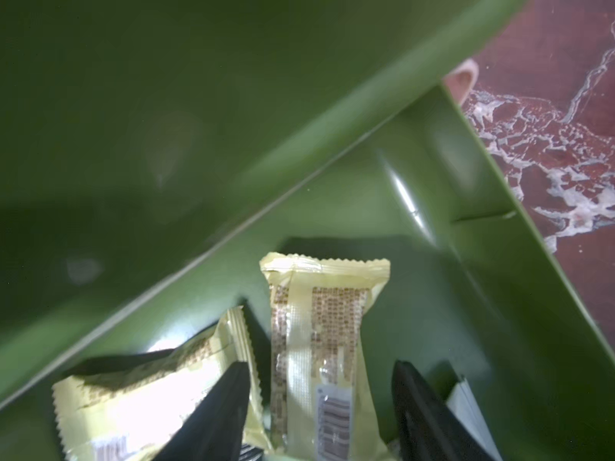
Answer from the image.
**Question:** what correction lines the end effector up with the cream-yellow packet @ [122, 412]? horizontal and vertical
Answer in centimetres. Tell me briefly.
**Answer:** The end effector points straight at the cream-yellow packet @ [122, 412] after shifting 7.8cm left and 1.8cm down.

